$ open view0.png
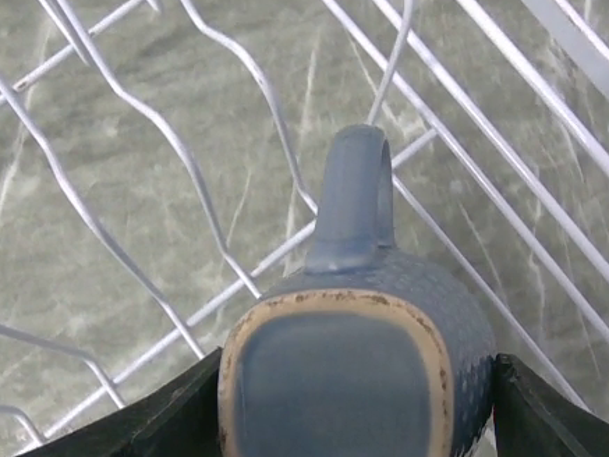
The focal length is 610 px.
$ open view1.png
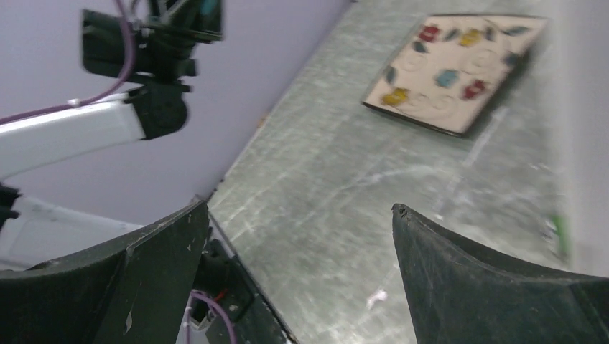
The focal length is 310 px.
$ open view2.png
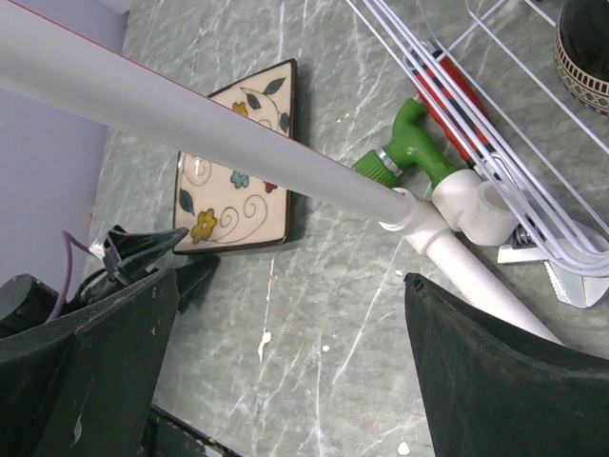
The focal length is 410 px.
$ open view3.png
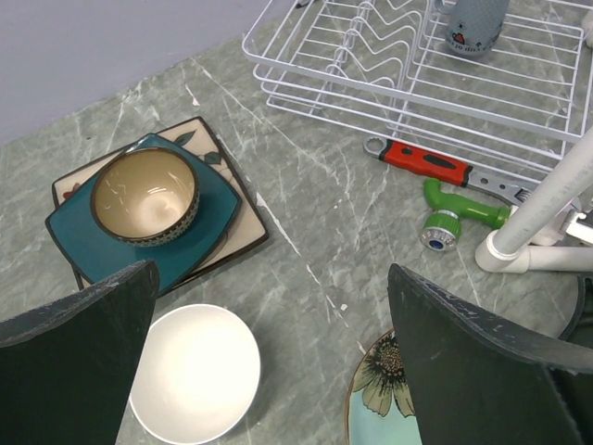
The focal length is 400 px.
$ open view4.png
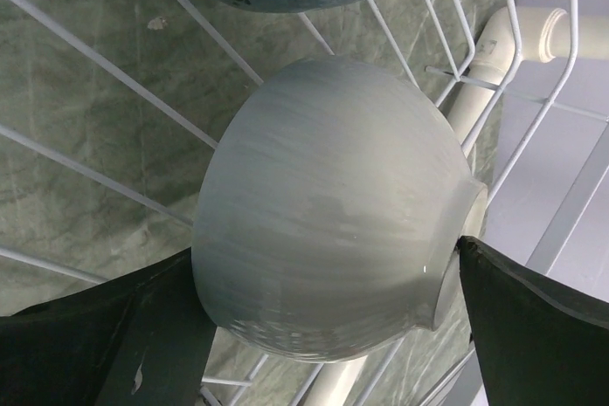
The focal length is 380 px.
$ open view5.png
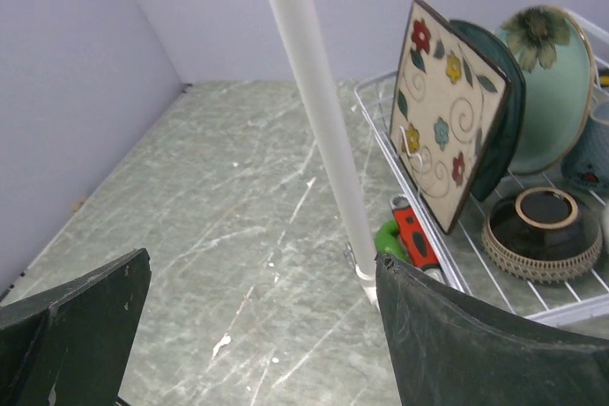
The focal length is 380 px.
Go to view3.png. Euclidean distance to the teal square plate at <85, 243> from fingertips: 36.7 cm
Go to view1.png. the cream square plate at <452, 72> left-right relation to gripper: right
